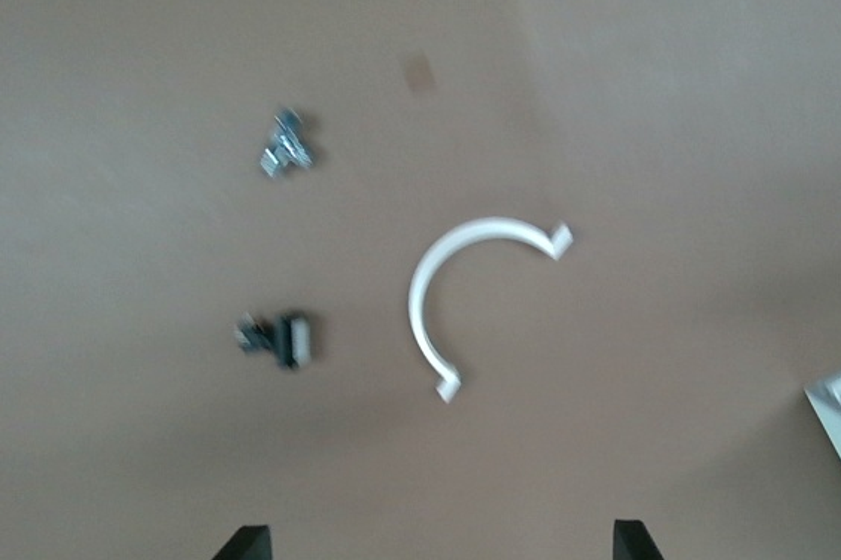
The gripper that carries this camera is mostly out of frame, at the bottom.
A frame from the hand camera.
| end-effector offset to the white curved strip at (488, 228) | 2 centimetres to the right / 11 centimetres up / 38 centimetres forward |
